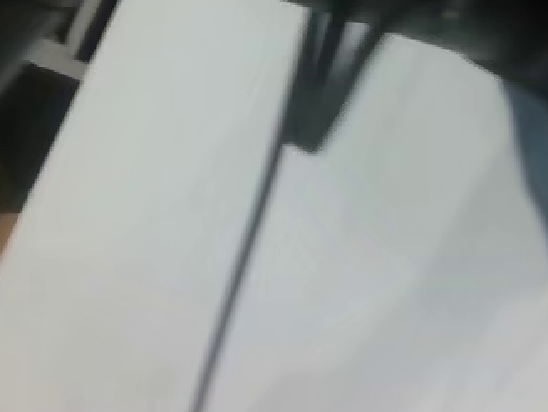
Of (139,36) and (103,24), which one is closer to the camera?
(139,36)

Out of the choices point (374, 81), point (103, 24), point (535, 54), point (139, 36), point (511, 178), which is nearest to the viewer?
point (535, 54)

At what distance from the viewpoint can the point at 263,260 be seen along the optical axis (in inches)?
23.12

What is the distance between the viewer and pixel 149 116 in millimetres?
746

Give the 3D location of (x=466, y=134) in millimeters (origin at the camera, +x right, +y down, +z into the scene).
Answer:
(91, -34, 480)

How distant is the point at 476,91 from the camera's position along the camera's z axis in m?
0.482

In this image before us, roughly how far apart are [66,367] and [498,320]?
40.5cm

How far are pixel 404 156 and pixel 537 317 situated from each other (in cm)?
12.1

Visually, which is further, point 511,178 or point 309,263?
point 309,263

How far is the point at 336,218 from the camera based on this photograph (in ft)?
1.782

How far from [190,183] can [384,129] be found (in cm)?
18.7

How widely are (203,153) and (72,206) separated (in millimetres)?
186

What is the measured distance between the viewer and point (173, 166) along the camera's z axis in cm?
70.0

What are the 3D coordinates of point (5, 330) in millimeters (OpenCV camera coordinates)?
(-222, 103, 859)

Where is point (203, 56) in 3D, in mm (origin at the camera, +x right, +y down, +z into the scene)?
(-49, -104, 704)

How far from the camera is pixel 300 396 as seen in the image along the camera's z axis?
0.531 metres

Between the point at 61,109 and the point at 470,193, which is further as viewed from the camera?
the point at 61,109

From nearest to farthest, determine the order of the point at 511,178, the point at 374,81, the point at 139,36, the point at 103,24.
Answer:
the point at 511,178 → the point at 374,81 → the point at 139,36 → the point at 103,24

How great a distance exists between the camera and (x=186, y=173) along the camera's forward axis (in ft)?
2.240

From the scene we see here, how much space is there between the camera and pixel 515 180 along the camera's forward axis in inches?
17.69

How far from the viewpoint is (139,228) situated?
715 mm

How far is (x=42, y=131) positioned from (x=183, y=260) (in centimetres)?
170.4

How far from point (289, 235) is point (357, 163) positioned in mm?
63
